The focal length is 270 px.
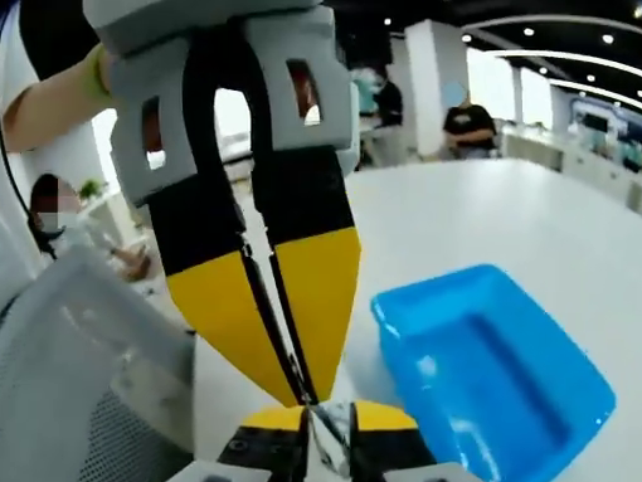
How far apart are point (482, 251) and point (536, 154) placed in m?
2.857

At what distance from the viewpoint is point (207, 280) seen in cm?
6.2

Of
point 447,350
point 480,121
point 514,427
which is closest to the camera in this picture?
point 514,427

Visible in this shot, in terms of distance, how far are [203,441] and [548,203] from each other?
0.731 meters

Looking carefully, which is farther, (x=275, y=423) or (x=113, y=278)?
(x=113, y=278)

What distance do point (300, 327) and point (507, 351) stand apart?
20.5 centimetres

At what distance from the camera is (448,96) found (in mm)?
1989

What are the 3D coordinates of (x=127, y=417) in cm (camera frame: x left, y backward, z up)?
(15.3, -13.0, -12.9)

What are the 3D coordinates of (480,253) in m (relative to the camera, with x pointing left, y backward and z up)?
(-0.212, -0.311, -0.012)

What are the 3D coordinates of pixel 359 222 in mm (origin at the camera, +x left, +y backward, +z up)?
(-63, -437, 32)

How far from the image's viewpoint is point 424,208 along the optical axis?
46.0cm

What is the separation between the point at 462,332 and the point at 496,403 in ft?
0.249

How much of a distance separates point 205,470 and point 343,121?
0.094 m

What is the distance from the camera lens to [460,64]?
9.002 feet

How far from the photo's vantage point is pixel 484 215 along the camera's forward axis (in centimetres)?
41.0

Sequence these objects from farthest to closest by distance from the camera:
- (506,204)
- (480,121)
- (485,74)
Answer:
1. (485,74)
2. (480,121)
3. (506,204)

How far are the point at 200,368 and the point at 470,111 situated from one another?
236.6cm

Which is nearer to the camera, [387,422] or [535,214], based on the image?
[387,422]

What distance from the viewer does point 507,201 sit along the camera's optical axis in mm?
462

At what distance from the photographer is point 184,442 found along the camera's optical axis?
0.511 ft

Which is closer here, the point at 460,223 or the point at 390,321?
the point at 390,321

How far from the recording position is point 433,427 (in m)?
0.115

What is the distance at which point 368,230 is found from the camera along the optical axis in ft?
1.327
